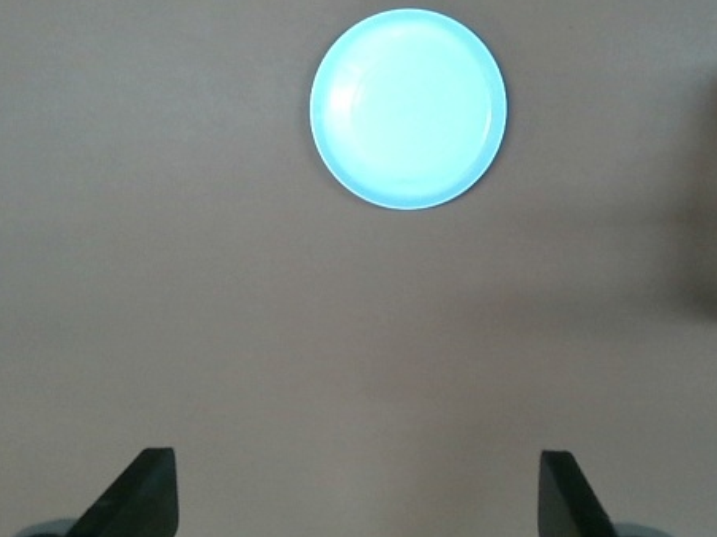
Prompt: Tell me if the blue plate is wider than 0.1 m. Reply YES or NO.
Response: YES

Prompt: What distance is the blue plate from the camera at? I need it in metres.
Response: 0.589 m

